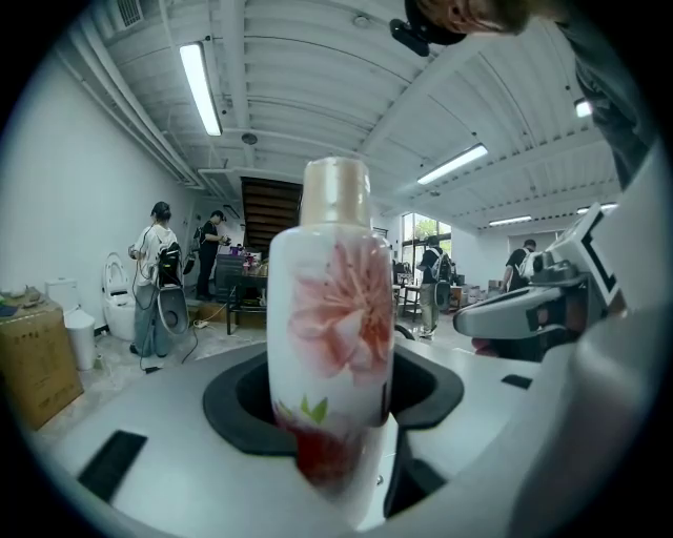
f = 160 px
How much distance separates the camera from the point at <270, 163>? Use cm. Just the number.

247

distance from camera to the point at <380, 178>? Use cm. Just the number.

289

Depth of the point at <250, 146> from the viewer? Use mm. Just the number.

1921

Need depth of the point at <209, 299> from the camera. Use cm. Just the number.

230

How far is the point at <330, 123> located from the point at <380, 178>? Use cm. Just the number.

157

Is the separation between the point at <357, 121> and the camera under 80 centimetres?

No.

